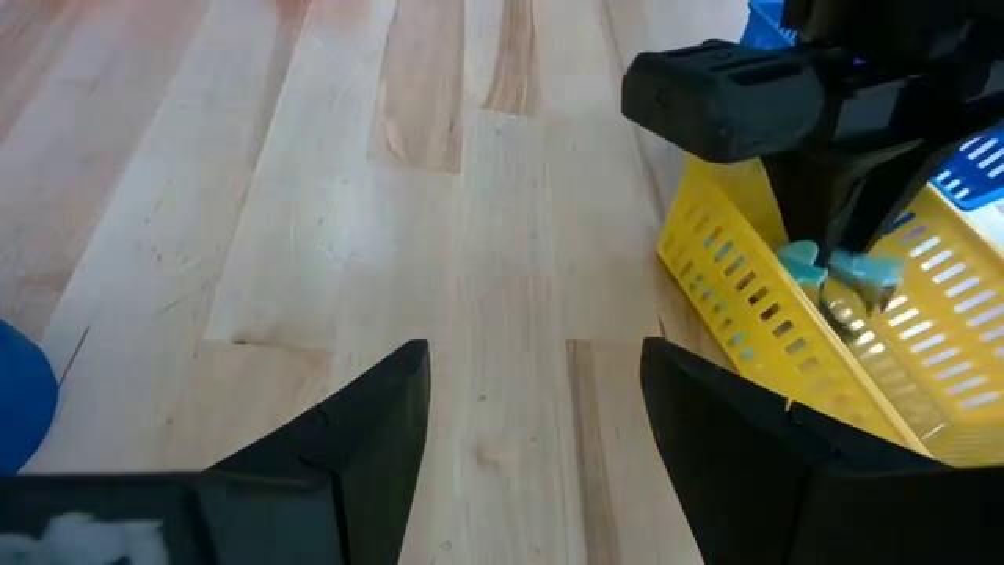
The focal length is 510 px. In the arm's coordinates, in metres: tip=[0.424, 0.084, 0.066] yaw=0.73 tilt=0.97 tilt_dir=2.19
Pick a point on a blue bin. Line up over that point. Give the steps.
Blue bin: at (967, 182)
Where the gripper would land: (493, 462)
Gap right in the picture ≈ 0.260 m
Gap up in the picture ≈ 0.157 m
Picture right, in the arm's axes = (cos(yaw), sin(yaw)) = (cos(0.73), sin(0.73)) = (0.745, 0.667)
Picture up, in the arm's axes = (-sin(yaw), cos(yaw)) = (-0.667, 0.745)
Move = gap right × picture right + gap up × picture up = 0.260 × (0.745, 0.667) + 0.157 × (-0.667, 0.745) = (0.089, 0.290) m
New position = tip + move = (0.424, 0.084) + (0.089, 0.290) = (0.513, 0.374) m
Length of the move = √(0.089² + 0.290²) = 0.303 m
Lined up already (within 0.02 m)? 0.303 ≥ 0.02, so no
